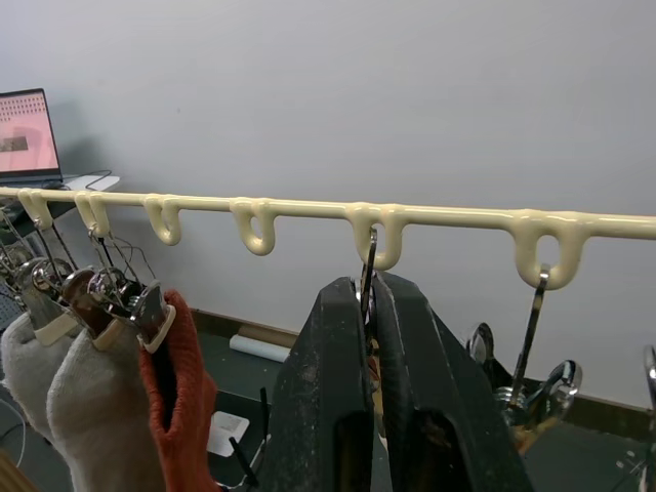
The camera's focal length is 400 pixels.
Operator: Quick one: depth of the point at (53, 419)?
(A) 174 millimetres (B) 44 millimetres (C) 88 millimetres
Robot: A
Operator: Quick one: depth of the point at (422, 360)?
(A) 10 millimetres (B) 36 millimetres (C) 67 millimetres (D) 19 millimetres
Robot: C
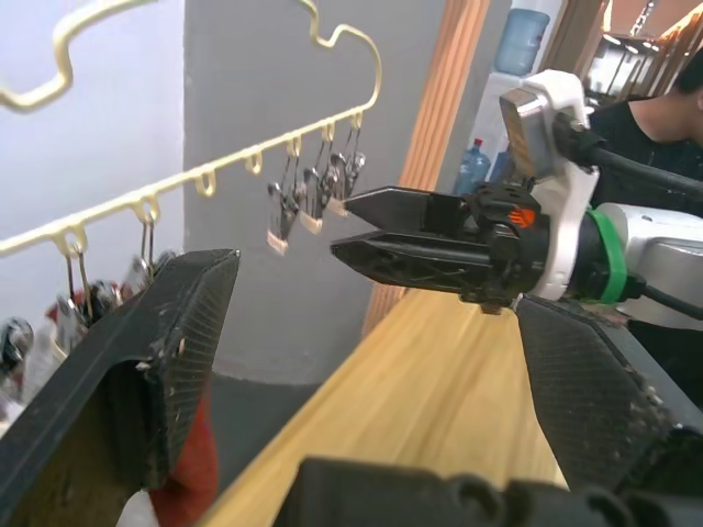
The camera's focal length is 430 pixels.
Operator: Quick one: depth of the person seen at (671, 110)?
(A) 830 millimetres (B) 1499 millimetres
Robot: A
Operator: Quick one: depth of the point at (618, 119)?
(A) 524 millimetres (B) 883 millimetres (C) 1488 millimetres (D) 2508 millimetres
Robot: B
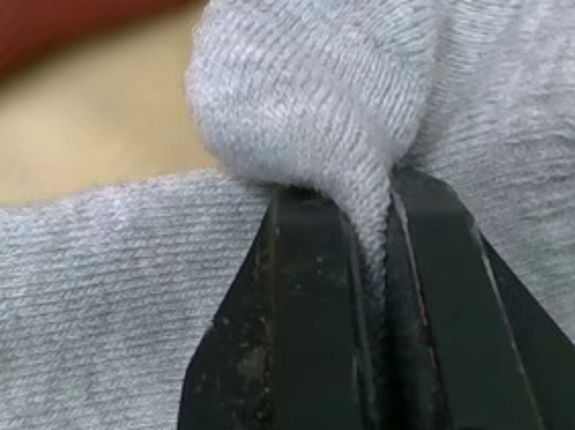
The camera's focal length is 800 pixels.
Operator: Quick one: depth of the grey sock seen at (449, 49)?
(A) 52 millimetres (B) 105 millimetres
Robot: B
Operator: Quick one: depth of the point at (109, 296)?
(A) 96 millimetres (B) 59 millimetres (C) 22 millimetres (D) 36 millimetres
Robot: A
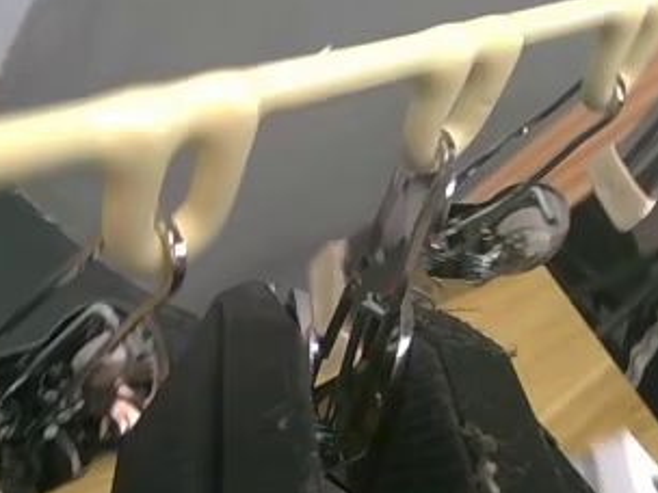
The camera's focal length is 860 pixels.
Operator: Quick one: depth of the point at (137, 139)?
(A) 72 millimetres (B) 111 millimetres (C) 172 millimetres (D) 266 millimetres
Robot: A
Operator: Quick one: depth of the point at (369, 364)?
(A) 133 millimetres (B) 87 millimetres (C) 37 millimetres (D) 56 millimetres
Robot: B
